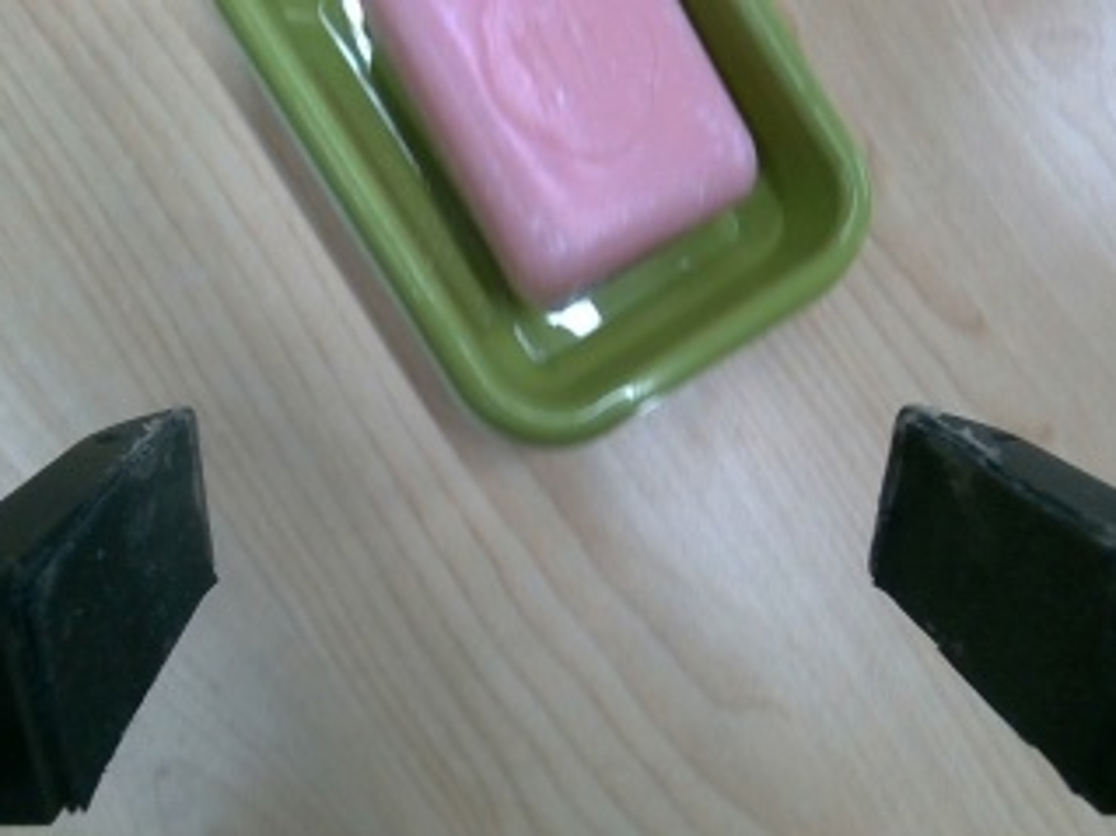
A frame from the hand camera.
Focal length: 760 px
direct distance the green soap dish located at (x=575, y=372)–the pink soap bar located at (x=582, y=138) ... 5 cm.
